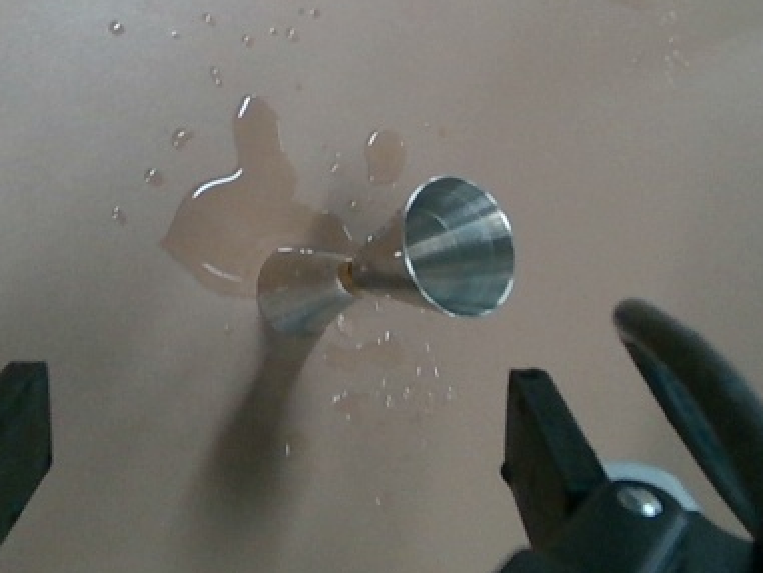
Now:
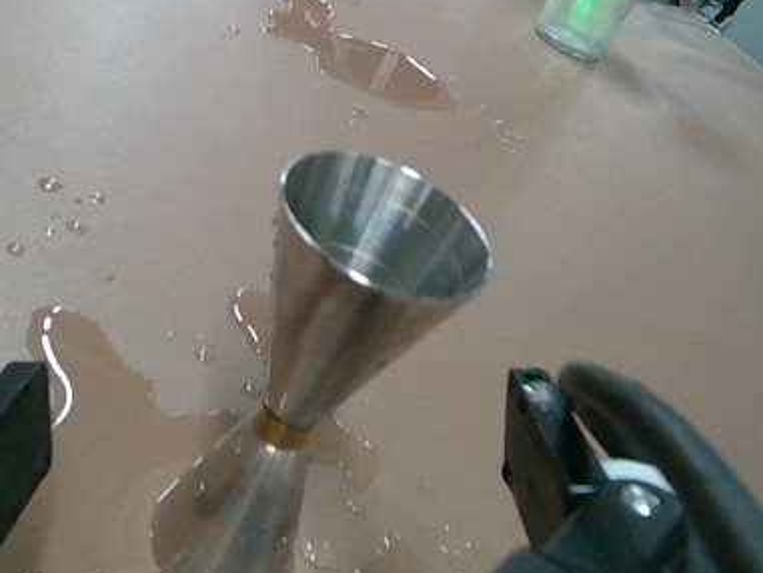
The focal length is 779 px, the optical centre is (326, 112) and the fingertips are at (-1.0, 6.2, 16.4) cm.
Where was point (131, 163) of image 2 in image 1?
out of view
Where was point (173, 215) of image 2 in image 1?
[361, 47]
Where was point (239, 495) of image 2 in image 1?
[316, 290]
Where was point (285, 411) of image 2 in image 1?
[359, 275]
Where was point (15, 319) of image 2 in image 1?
[227, 96]
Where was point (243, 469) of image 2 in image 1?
[324, 283]
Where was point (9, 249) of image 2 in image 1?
[243, 37]
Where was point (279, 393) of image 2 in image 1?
[360, 264]
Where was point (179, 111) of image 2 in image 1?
out of view
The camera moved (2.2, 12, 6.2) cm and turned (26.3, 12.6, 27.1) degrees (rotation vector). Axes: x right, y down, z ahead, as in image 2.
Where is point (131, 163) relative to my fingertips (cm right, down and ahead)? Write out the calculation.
Same point in image 1: out of view, so can't triangulate
Depth by eye: about 34.6 cm
Right of the camera = (x - centre x) * depth / focal length = (131 - 326) * 34.6 / 779 = -8.7 cm
Down from the camera = (y - centre y) * depth / focal length = (163 - 112) * 34.6 / 779 = 2.3 cm
From the fingertips = (right, down, depth) - fingertips = (-8.7, 2.3, 34.6) - (-1.0, 6.2, 16.4) = (-7.7, -3.9, 18.2) cm
Would closing now pinch that exact spot? no
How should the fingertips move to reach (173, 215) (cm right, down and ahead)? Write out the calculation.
Same point in image 1: (361, 47)
Lens distortion: small
Without the rotation = (361, 47) rotated by (-26.3, -12.6, -27.1) degrees = (242, 442)
Disparity in y = 442 - 215 = 227 px
Pixels from centre = 442 - 112 = 330 px
Depth = (focal length * move down - pixels from centre * move ahead) / disparity = (779 * 12 - 330 * 6.2) / 227 = (9348 - 2046) / 227 = 7302 / 227 = 32.2 cm
Right of the camera = (x - centre x) * depth / focal length = (173 - 326) * 32.2 / 779 = -6.3 cm
Down from the camera = (y - centre y) * depth / focal length = (215 - 112) * 32.2 / 779 = 4.3 cm
From the fingertips = (right, down, depth) - fingertips = (-6.3, 4.3, 32.2) - (-1.0, 6.2, 16.4) = (-5.3, -1.9, 15.8) cm
Would closing now pinch that exact spot? no
